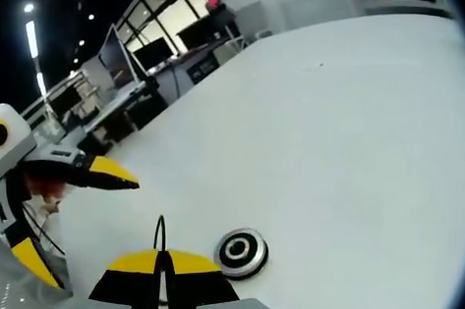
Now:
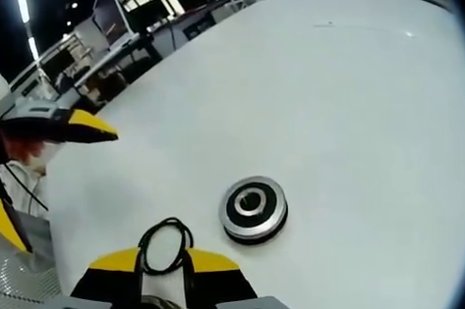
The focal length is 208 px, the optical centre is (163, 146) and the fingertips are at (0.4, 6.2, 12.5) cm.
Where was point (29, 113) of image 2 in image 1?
[51, 156]
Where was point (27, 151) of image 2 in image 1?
[48, 192]
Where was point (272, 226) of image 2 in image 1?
[253, 266]
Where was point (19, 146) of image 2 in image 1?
[39, 186]
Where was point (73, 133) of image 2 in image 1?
[94, 180]
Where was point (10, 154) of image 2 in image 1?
[32, 194]
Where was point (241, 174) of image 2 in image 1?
[232, 224]
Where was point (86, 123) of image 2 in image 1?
[107, 171]
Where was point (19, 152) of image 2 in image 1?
[41, 193]
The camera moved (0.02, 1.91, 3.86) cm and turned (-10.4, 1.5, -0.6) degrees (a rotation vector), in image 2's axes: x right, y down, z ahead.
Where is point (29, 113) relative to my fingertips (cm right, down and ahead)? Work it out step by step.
Same point in image 1: (51, 156)
Lens distortion: too large to triangulate
Depth ≈ 17.6 cm
Right of the camera ≈ -13.4 cm
Down from the camera ≈ -3.4 cm
Offset = (right, down, depth) - fingertips = (-13.4, -3.4, 17.6) - (0.4, 6.2, 12.5) = (-13.8, -9.6, 5.1) cm
Between the fingers? no
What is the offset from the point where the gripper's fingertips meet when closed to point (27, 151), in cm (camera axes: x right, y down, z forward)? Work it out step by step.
Same point in image 1: (48, 192)
Lens distortion: too large to triangulate
Depth ≈ 21.0 cm
Right of the camera ≈ -16.3 cm
Down from the camera ≈ 0.6 cm
Offset = (right, down, depth) - fingertips = (-16.3, 0.6, 21.0) - (0.4, 6.2, 12.5) = (-16.7, -5.6, 8.5) cm
Between the fingers? no
